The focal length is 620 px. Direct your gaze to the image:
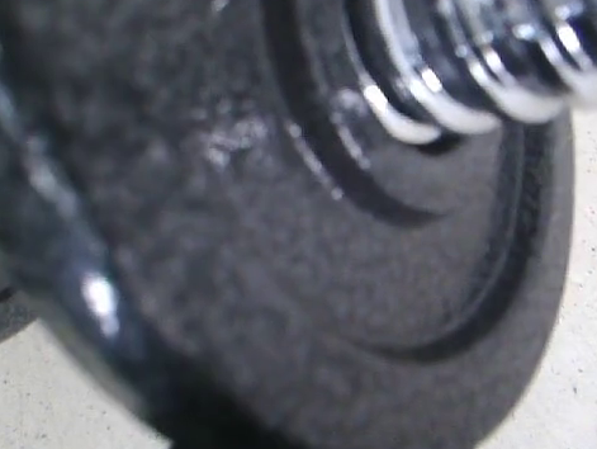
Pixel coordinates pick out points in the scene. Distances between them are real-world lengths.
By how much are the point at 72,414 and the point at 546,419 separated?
0.492 ft

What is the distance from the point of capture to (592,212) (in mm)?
208

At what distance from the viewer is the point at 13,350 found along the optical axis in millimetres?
228

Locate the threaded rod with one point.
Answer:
(522, 14)

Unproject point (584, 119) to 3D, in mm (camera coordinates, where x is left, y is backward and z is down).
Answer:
(-103, -222, -38)

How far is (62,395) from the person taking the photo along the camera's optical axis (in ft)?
0.717

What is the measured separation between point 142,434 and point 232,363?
17.3 cm

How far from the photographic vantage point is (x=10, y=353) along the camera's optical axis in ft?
0.746

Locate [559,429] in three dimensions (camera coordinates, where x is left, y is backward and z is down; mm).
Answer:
(-76, -187, 59)

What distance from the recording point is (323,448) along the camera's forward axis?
55 mm

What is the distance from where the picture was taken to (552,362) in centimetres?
19.4

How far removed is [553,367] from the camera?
0.193 m

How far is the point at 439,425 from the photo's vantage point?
0.216 ft

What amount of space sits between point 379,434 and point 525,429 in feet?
0.484
